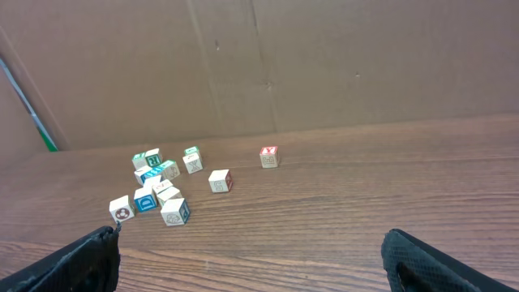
Query: The hammer-print cube at 269,154 right or left of gripper?
Result: Right
Query: Along the camera's axes, how far is it from the small pale cube at 175,212 to the hammer-print cube at 269,154 in each of left/right, up/down and forward/back? Give it in mm. No need to be exact.
Result: Right: 146 mm, up: 83 mm, forward: 101 mm
